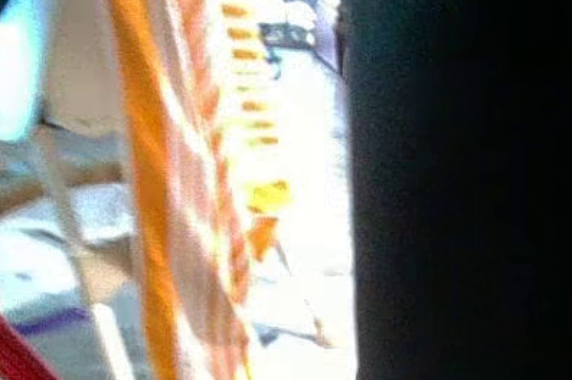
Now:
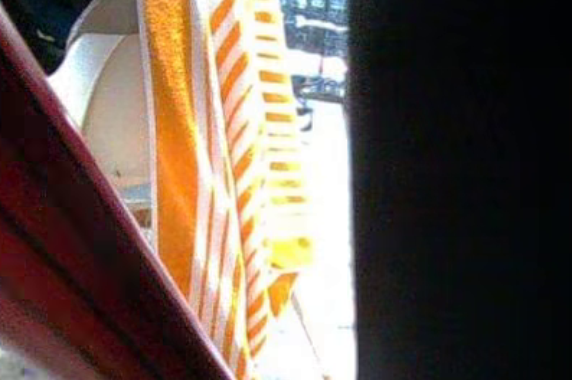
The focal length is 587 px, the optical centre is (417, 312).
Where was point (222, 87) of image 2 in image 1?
[184, 24]
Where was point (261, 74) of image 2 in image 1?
[224, 8]
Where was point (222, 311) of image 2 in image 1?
[204, 257]
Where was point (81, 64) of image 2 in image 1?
[33, 4]
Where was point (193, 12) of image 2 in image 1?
out of view
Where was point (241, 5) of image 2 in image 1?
out of view
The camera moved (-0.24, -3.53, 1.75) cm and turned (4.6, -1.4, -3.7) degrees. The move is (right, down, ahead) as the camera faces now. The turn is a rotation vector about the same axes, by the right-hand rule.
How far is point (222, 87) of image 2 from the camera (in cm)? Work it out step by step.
In image 1: (184, 24)
Lens distortion: small
Corrected for the turn = (184, 24) rotated by (-4.6, 1.4, 3.7) degrees = (225, 69)
Parallax in y = 69 − 87 = -18 px
Pixels from centre = 69 − 312 = -243 px
Depth = (focal length × move down − pixels from centre × move ahead) / parallax = (587 × (-3.53) − (-243) × 1.75) / (-18) = (-2072.11 − (-425.25)) / (-18) = -1646.86 / (-18) = 91.5 cm
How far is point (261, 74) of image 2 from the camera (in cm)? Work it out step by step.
In image 1: (224, 8)
Lens distortion: small
Corrected for the turn = (224, 8) rotated by (-4.6, 1.4, 3.7) degrees = (264, 57)
Parallax in y = 57 − 74 = -17 px
Pixels from centre = 57 − 312 = -255 px
Depth = (focal length × move down − pixels from centre × move ahead) / parallax = (587 × (-3.53) − (-255) × 1.75) / (-17) = (-2072.11 − (-446.25)) / (-17) = -1625.86 / (-17) = 95.6 cm
